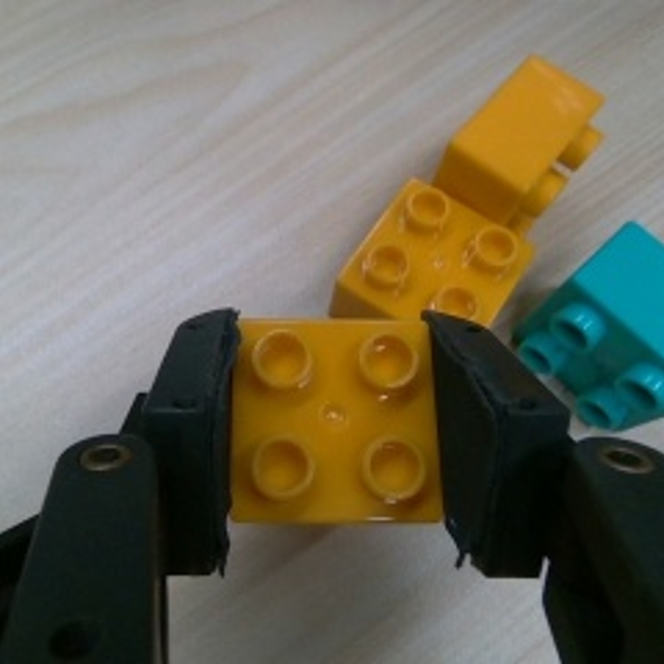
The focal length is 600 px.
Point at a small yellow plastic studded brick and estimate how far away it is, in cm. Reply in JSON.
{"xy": [336, 455], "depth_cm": 8.9}
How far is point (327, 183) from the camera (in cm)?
15.5
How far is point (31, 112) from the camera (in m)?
0.164
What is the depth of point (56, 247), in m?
0.150
